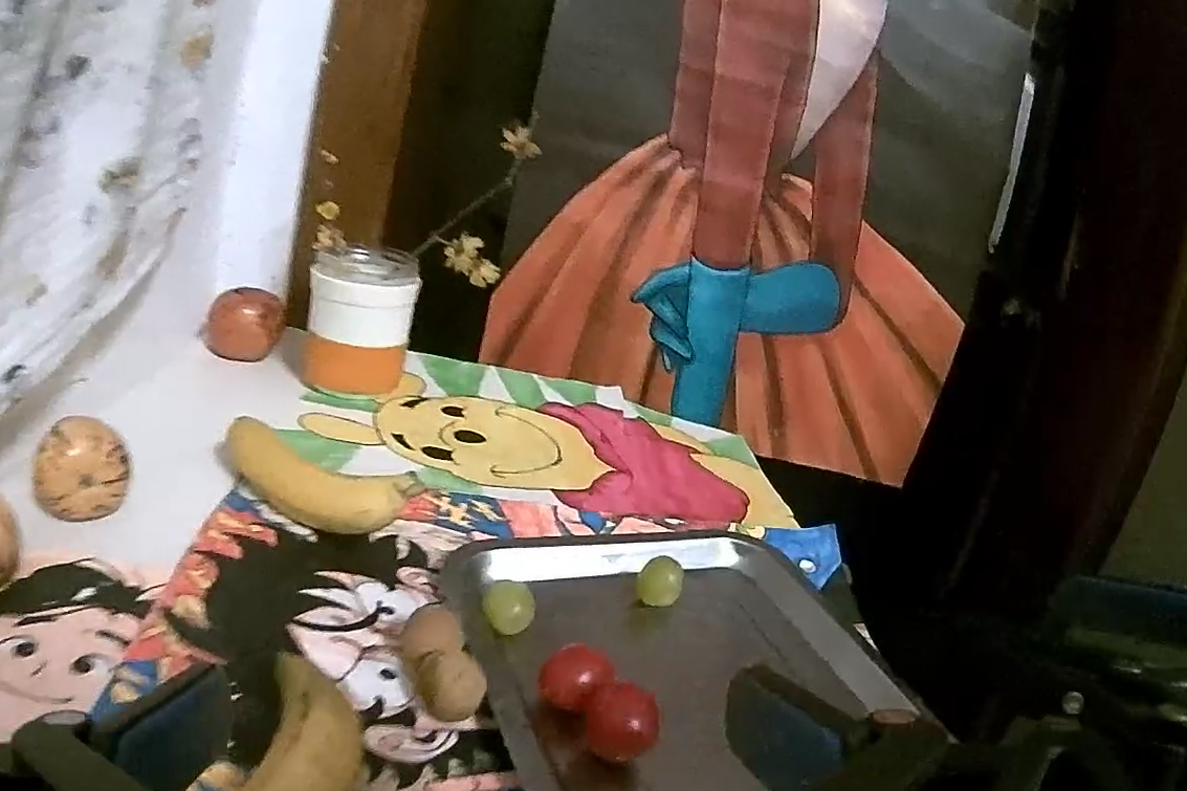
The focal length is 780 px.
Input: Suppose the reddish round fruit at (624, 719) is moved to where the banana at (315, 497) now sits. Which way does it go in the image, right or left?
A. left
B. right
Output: A
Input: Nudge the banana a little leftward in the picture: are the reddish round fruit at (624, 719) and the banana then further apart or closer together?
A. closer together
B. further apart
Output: B
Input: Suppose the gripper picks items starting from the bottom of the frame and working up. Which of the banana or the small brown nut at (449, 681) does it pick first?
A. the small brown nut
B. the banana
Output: A
